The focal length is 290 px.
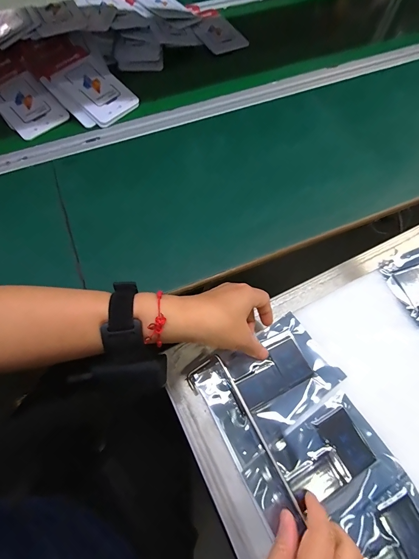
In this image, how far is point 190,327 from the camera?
26.8 centimetres

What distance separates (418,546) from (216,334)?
10.81 inches

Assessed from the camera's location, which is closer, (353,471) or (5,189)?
(353,471)

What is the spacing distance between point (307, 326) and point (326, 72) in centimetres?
51.3

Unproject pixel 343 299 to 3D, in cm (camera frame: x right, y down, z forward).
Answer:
(17.2, 2.6, 37.2)

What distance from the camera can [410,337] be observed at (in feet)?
1.162

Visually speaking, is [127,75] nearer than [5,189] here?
No

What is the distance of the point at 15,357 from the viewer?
0.238m

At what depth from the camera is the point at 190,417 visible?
34.3cm

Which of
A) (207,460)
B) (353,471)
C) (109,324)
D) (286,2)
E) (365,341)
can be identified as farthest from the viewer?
(286,2)

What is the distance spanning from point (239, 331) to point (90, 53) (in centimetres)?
58.0

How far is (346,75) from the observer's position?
56.0 centimetres

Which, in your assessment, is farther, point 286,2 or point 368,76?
point 286,2

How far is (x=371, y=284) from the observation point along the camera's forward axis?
376 mm

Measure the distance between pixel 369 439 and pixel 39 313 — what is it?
351mm

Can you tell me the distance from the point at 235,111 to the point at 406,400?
51.1 cm

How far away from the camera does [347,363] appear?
13.87 inches

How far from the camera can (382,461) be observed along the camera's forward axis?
0.987ft

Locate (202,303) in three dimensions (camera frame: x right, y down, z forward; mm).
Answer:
(-6, 23, 279)

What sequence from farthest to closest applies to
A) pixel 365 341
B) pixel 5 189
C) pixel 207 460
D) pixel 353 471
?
pixel 5 189 → pixel 365 341 → pixel 207 460 → pixel 353 471

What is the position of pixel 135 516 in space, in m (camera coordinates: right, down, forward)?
(-0.103, 0.333, 0.407)

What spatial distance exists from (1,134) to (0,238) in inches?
7.25

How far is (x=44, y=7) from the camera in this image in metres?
0.512
